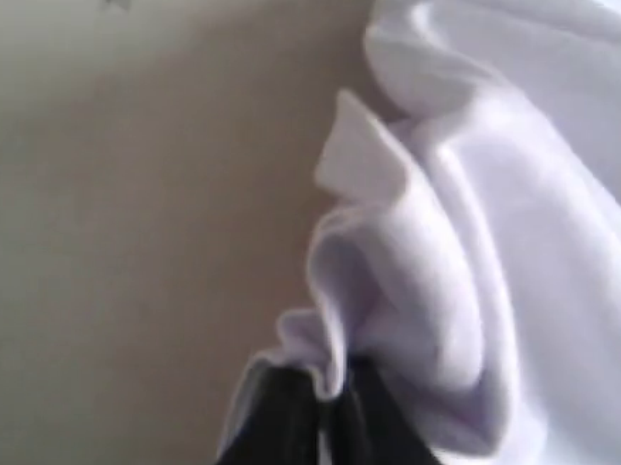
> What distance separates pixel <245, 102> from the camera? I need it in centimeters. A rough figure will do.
Looks like 20 centimeters.
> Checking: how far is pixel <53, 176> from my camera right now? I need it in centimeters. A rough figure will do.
17 centimeters, roughly.
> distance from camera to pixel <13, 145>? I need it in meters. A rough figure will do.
Around 0.17 meters.
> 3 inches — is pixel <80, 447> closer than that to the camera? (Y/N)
N.
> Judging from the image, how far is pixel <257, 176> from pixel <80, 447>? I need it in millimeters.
About 83 millimeters, straight-line.
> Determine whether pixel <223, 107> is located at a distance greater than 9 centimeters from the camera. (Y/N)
Y.
